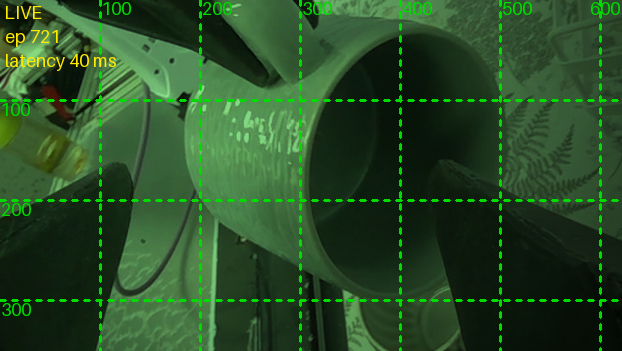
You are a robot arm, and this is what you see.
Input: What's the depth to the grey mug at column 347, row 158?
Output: 9.4 inches
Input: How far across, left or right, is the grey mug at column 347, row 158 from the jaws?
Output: right: 1.2 inches
